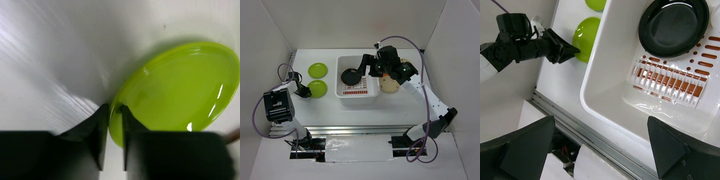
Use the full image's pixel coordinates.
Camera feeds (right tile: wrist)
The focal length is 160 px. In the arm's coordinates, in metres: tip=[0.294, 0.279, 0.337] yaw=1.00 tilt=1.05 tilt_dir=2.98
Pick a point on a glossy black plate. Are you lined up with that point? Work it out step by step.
Glossy black plate: pixel (673, 25)
Spot straight below the gripper: (674, 111)
Error right in the image ~ 0.008 m
Error up in the image ~ 0.197 m
Image right, in the arm's axes = (cos(yaw), sin(yaw)) = (cos(1.00), sin(1.00)) = (0.540, 0.841)
Image up, in the arm's axes = (-sin(yaw), cos(yaw)) = (-0.841, 0.540)
Move = error right * image right + error up * image up = 0.008 * (0.540, 0.841) + 0.197 * (-0.841, 0.540) = (-0.161, 0.113) m
New position = tip + move = (0.294, 0.279) + (-0.161, 0.113) = (0.133, 0.392) m
Distance to move = sqrt((-0.161)**2 + 0.113**2) = 0.197 m
Lined up (within 0.02 m)? 0.197 >= 0.02, so no
